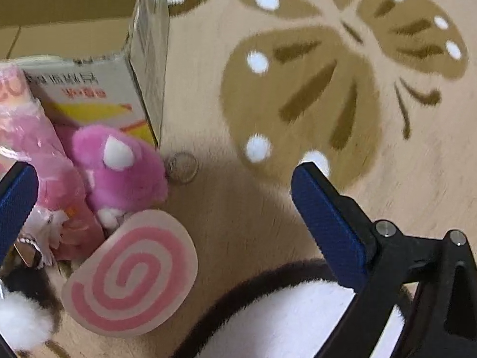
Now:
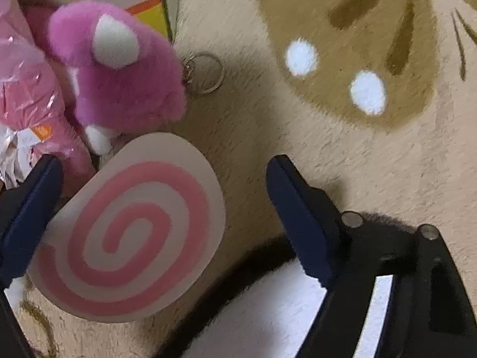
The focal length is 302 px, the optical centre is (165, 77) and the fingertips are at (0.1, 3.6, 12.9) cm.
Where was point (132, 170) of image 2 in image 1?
[133, 233]
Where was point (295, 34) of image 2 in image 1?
[252, 131]
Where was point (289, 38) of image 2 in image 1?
[248, 134]
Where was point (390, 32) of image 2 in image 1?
[334, 114]
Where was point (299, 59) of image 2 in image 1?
[256, 150]
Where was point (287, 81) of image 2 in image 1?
[246, 167]
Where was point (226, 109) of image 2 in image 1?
[200, 191]
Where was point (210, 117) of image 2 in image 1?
[189, 197]
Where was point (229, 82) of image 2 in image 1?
[202, 172]
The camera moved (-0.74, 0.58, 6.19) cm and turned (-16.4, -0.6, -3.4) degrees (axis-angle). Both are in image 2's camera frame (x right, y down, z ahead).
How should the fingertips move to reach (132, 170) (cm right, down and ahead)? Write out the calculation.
In image 1: (133, 233)
Lens distortion: too large to triangulate
Estimated depth ≈ 9.8 cm
Right of the camera ≈ -1.1 cm
Down from the camera ≈ 3.2 cm
From the fingertips = (right, down, depth) - fingertips = (-1.1, 3.2, 9.8) - (0.1, 3.6, 12.9) = (-1.2, -0.4, -3.1) cm
Is that point where the fingertips would close? maybe
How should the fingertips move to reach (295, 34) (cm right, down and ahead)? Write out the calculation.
In image 1: (252, 131)
Lens distortion: too large to triangulate
Estimated depth ≈ 16.2 cm
Right of the camera ≈ 7.5 cm
Down from the camera ≈ -2.5 cm
From the fingertips = (right, down, depth) - fingertips = (7.5, -2.5, 16.2) - (0.1, 3.6, 12.9) = (7.4, -6.1, 3.3) cm
Is that point where the fingertips would close? no
